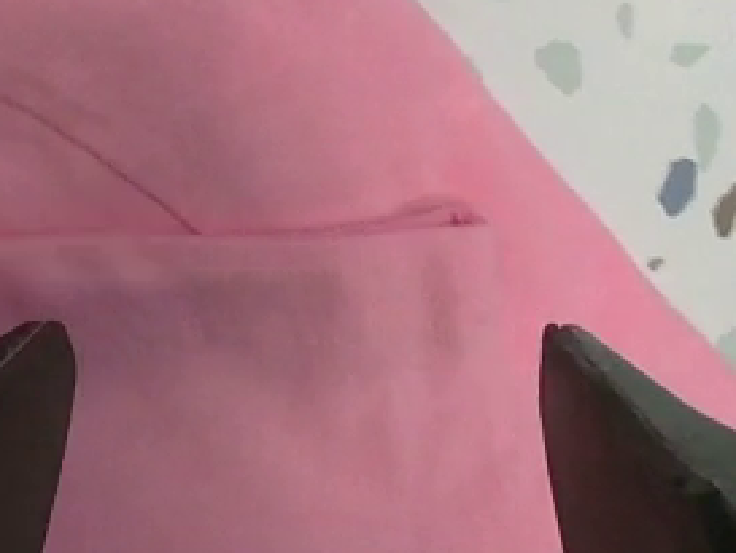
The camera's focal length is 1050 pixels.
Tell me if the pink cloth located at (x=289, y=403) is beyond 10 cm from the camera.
Yes.
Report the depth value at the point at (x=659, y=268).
About 26.9 cm.
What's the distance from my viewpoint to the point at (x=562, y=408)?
About 13.3 cm.
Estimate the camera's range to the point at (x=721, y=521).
About 8.2 cm.
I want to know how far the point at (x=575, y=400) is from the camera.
About 12.6 cm.
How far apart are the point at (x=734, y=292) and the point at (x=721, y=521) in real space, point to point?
About 21.6 cm.
